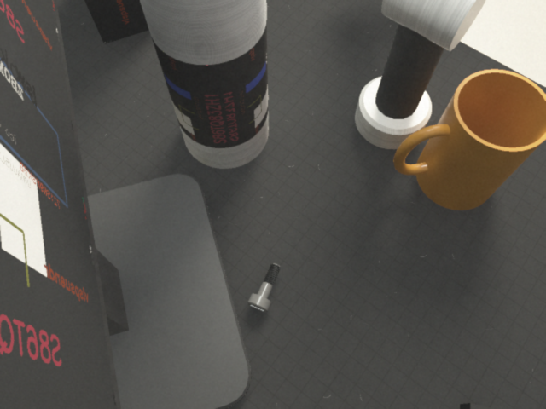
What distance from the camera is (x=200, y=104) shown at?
0.388m

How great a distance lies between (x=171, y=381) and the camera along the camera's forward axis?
394mm

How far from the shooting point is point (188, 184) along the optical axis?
0.467m

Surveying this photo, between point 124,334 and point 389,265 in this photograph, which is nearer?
point 124,334

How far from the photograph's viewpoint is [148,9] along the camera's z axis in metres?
0.316

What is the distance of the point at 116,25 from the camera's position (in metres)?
0.535

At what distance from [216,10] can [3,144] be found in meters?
0.149

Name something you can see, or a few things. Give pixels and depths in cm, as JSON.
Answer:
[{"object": "mug", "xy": [468, 158], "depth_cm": 39.0}, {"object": "bolt", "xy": [264, 290], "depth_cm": 42.0}]

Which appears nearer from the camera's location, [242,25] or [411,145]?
[242,25]

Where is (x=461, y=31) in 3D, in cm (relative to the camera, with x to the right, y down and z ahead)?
(13.9, -12.8, 35.8)

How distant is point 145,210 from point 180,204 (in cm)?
3.3

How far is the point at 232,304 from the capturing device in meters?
0.421

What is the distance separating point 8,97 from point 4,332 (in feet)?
0.425

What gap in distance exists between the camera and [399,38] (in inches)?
15.29

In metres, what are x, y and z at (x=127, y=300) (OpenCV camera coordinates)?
(-0.126, 0.083, 0.421)

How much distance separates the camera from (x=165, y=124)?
507mm

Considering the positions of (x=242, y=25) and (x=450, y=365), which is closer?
(x=242, y=25)

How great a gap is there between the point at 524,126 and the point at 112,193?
1.236 feet
